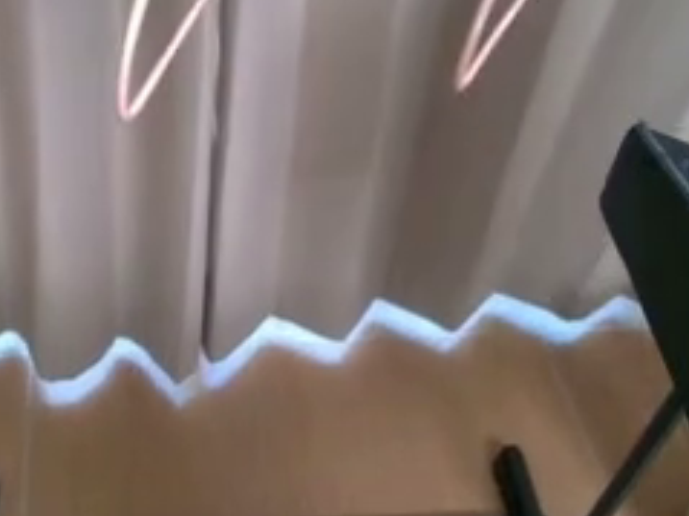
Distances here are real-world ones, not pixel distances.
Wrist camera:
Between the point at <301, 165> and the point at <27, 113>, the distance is 0.38 m.
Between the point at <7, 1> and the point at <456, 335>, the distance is 0.93 m.
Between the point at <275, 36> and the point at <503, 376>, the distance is 0.75 m.
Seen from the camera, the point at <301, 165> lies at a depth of 1.27 m.
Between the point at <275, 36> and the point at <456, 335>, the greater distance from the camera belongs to the point at <456, 335>.
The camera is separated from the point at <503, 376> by 1.58 m.
